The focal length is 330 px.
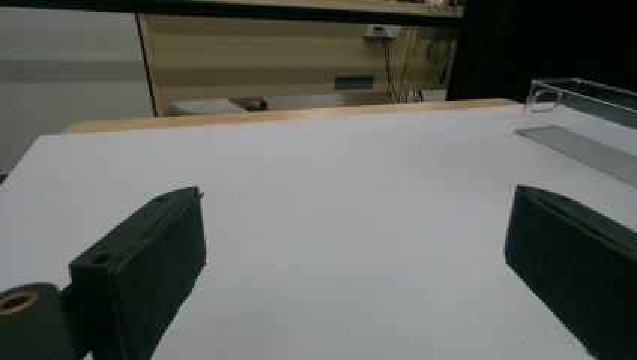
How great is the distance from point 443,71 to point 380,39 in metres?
0.448

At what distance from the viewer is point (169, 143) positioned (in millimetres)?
353

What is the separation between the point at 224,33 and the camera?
1295 millimetres

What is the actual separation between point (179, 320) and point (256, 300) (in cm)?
4.1

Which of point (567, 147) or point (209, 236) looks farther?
point (567, 147)

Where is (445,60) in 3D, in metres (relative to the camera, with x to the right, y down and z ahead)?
(0.675, -0.638, 1.736)

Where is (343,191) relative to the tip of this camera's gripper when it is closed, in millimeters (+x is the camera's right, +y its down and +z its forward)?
(12, 3, 182)

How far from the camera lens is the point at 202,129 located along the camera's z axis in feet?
1.284

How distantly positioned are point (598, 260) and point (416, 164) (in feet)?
0.951

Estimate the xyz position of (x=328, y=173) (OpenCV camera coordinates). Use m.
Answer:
(0.009, -0.007, 0.321)

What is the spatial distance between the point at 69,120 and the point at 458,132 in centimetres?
138.3

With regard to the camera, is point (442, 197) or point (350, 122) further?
point (350, 122)

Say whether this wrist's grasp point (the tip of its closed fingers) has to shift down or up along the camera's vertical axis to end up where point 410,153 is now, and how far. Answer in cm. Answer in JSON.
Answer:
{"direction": "up", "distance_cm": 3.8}

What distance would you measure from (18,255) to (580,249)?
0.279 m

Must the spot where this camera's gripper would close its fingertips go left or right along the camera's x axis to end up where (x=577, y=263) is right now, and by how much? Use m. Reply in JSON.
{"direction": "right", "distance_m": 0.049}

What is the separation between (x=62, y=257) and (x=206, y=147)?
0.174m

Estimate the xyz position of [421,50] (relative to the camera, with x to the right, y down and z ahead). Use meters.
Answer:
(0.520, -0.661, 1.653)

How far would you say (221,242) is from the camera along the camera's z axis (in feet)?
0.742

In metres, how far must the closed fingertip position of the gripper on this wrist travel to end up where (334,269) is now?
0.111

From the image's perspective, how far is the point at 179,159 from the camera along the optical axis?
1.057 ft

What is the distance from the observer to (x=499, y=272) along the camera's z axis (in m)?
0.220

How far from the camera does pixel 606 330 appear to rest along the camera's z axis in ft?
0.223

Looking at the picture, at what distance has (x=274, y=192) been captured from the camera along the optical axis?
28.4 centimetres

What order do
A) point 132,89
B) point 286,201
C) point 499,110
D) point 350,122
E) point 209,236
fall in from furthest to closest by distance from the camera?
point 132,89 > point 499,110 > point 350,122 > point 286,201 > point 209,236

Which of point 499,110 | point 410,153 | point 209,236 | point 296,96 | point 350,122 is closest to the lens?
point 209,236

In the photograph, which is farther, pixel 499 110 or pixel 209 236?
pixel 499 110

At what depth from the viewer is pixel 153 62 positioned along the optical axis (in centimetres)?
125.9
